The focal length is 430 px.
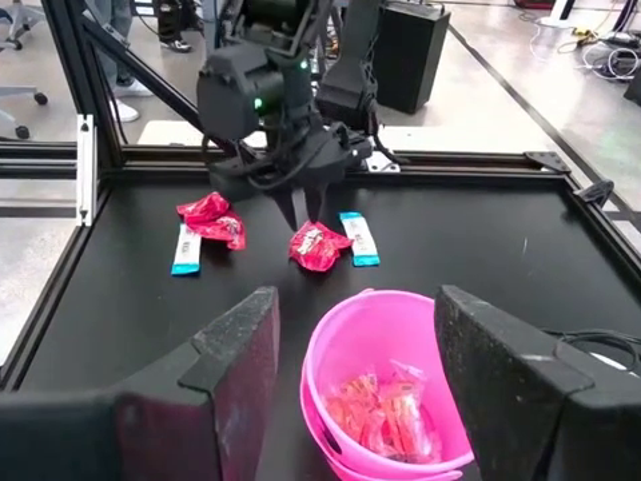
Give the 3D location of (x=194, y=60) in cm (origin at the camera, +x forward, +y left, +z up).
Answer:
(300.1, 88.4, 125.6)

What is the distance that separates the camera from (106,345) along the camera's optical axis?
44.5cm

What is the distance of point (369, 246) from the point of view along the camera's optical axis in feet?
1.88

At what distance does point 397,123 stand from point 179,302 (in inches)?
93.81

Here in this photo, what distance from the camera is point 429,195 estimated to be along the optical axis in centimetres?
67.7

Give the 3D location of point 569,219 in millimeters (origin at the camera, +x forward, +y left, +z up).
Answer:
(658, -377, 31)

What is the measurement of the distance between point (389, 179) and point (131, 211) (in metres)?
0.39

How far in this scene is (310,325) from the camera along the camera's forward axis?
483mm

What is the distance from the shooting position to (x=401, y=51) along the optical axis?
2531 mm

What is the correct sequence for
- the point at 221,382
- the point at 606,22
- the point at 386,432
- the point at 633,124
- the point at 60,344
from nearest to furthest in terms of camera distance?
the point at 221,382 → the point at 386,432 → the point at 60,344 → the point at 633,124 → the point at 606,22

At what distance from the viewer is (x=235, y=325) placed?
0.270 feet

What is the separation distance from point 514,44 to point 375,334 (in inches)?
169.25

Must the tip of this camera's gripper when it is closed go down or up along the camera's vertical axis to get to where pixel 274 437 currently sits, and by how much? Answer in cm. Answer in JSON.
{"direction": "down", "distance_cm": 15.9}

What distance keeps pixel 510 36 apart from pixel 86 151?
4.41 metres

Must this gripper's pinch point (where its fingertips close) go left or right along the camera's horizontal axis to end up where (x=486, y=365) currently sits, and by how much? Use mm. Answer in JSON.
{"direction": "right", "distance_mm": 22}

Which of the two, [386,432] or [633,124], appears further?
[633,124]

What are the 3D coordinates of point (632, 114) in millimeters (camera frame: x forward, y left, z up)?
(2985, -2149, 870)

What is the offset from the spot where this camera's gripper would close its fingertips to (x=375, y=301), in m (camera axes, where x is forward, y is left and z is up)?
(0.264, -0.038, -0.034)

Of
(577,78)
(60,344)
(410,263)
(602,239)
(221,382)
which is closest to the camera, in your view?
(221,382)

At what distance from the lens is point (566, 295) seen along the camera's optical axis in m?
0.54

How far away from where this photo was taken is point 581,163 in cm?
244.3

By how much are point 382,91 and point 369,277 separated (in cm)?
243.5

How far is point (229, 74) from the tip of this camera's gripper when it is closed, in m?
0.30

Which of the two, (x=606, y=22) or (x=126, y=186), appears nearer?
(x=126, y=186)

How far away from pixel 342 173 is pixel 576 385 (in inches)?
15.88

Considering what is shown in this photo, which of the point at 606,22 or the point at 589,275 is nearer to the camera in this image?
the point at 589,275

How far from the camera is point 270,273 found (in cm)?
53.5
